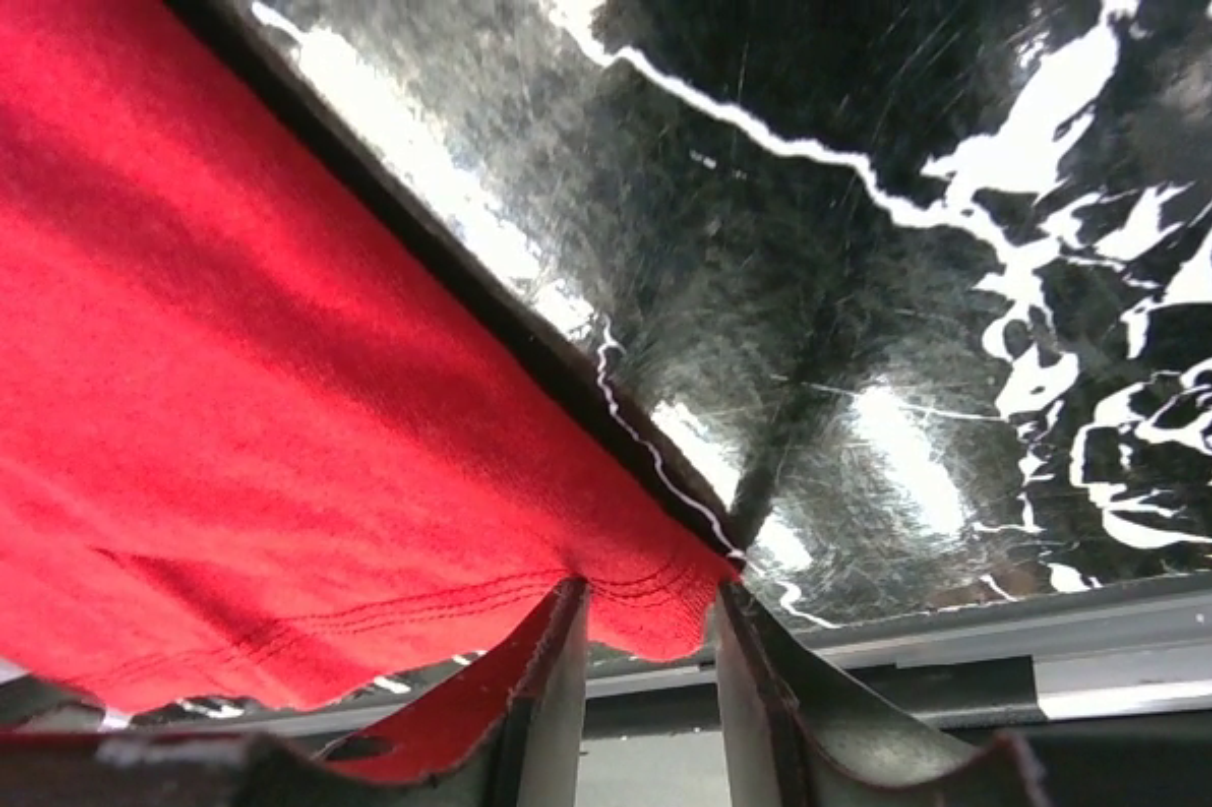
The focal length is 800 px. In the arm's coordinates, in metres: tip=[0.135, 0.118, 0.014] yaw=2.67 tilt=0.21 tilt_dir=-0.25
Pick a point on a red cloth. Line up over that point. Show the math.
Red cloth: at (291, 486)
Going straight down, the gripper lands at: (649, 600)
Offset right in the picture ≈ -0.067 m
Offset up in the picture ≈ 0.017 m
Picture right, in the arm's axes = (cos(yaw), sin(yaw)) = (cos(2.67), sin(2.67)) = (-0.891, 0.454)
Picture up, in the arm's axes = (-sin(yaw), cos(yaw)) = (-0.454, -0.891)
Move = offset right * picture right + offset up * picture up = -0.067 * (-0.891, 0.454) + 0.017 * (-0.454, -0.891) = (0.052, -0.046) m
Target = tip + move = (0.135, 0.118) + (0.052, -0.046) = (0.187, 0.072) m
Distance to move = sqrt(0.052^2 + (-0.046)^2) = 0.069 m
Lined up before the move (within 0.02 m)? 0.069 >= 0.02, so no
